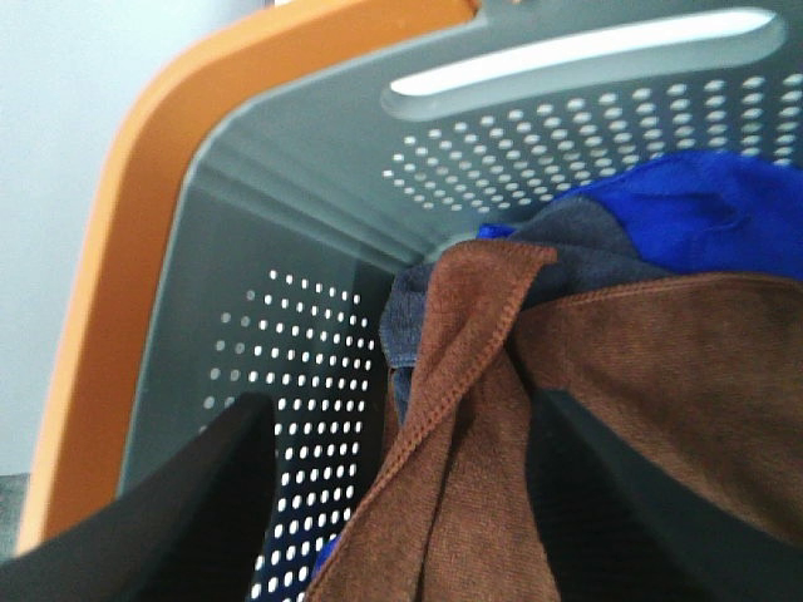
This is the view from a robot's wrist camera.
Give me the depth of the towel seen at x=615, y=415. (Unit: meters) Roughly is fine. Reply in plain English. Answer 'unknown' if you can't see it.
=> The towel seen at x=615, y=415 appears at a camera distance of 0.20 m.
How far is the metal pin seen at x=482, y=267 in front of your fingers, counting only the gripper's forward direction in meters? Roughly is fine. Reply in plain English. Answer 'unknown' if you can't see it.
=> unknown
